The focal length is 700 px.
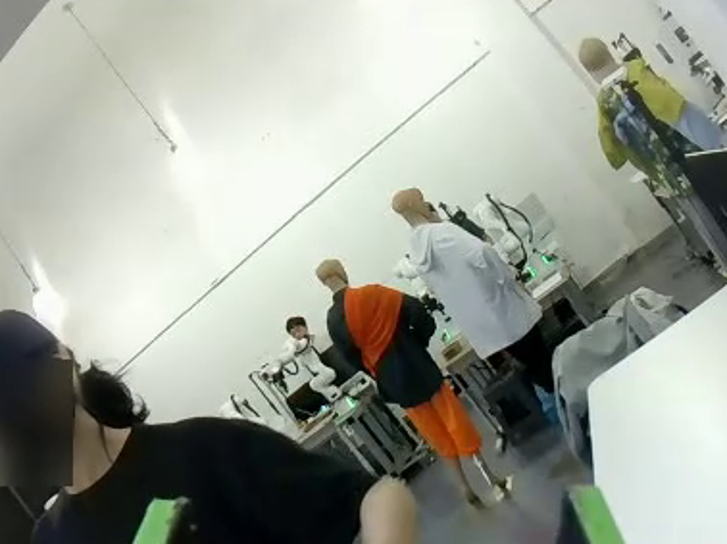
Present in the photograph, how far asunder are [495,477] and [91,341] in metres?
4.013

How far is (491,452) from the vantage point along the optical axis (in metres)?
4.278

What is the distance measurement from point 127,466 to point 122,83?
17.081 feet

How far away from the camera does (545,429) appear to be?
13.416 ft

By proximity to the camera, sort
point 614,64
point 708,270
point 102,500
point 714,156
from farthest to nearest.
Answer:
point 708,270 > point 614,64 > point 714,156 > point 102,500

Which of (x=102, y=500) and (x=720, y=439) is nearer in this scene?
(x=102, y=500)

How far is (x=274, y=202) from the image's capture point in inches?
220.32

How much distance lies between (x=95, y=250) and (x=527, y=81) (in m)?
3.944

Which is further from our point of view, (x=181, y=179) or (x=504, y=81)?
(x=181, y=179)

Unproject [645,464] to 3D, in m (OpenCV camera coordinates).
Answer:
(0.491, 0.329, 1.105)

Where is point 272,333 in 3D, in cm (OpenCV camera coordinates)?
(-77.6, 52.2, 585.0)

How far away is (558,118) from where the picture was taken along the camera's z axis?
5202 mm

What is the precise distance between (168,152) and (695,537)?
211.39 inches

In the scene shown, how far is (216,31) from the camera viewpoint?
207.52 inches

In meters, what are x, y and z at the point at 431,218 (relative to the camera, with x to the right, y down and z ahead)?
(0.324, -0.255, 3.267)

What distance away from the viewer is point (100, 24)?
531.8cm

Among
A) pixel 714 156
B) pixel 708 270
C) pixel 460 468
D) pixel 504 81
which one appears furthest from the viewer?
pixel 504 81

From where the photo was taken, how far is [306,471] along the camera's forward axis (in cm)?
90.1

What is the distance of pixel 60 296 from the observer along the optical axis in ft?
19.696

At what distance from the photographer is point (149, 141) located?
18.253 feet

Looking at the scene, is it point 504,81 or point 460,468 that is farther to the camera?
point 504,81

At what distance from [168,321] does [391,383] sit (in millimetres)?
3010

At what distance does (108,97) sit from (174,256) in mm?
1491
